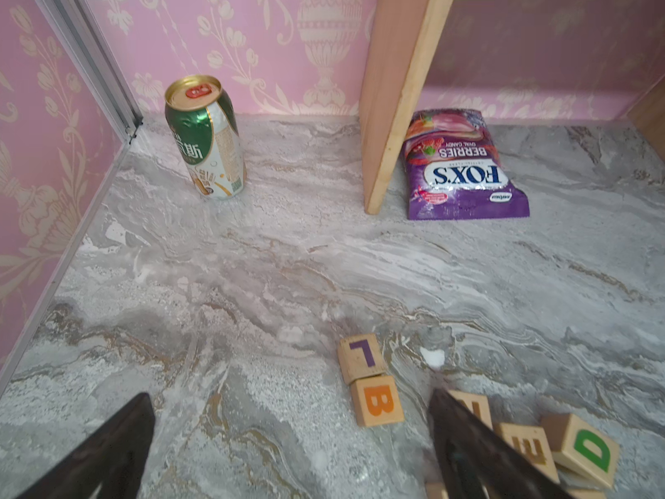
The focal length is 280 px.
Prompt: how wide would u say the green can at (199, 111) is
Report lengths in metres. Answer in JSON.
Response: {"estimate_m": 0.061}

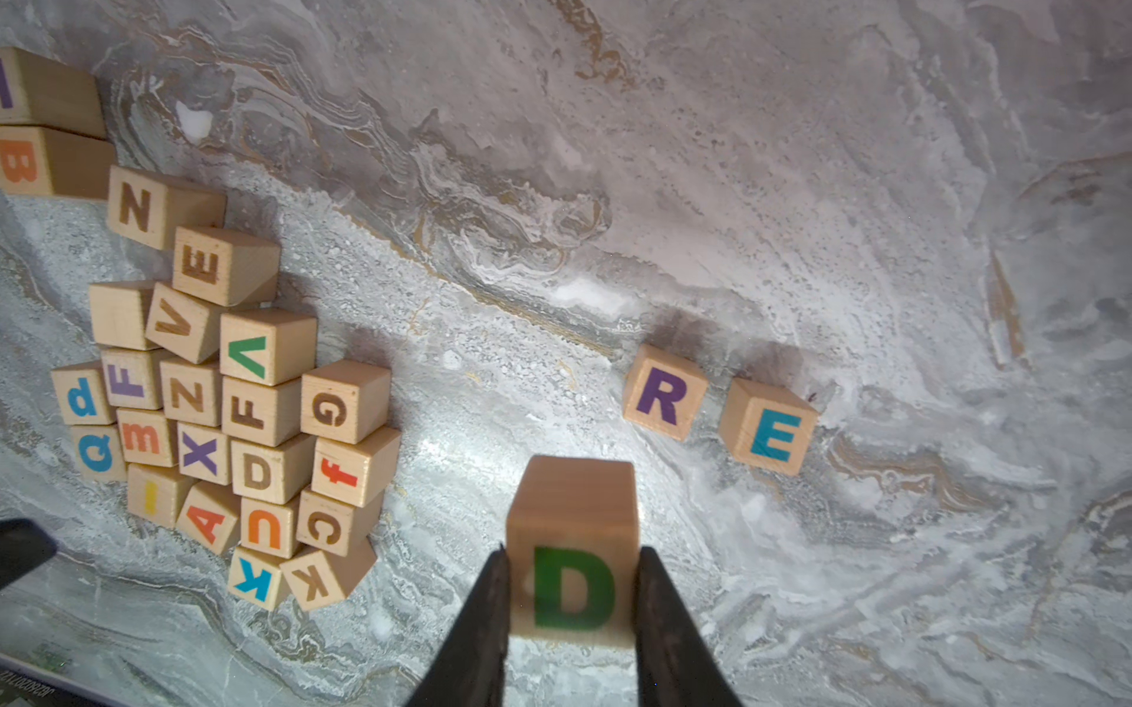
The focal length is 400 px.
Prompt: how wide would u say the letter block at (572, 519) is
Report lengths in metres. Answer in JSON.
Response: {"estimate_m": 0.028}

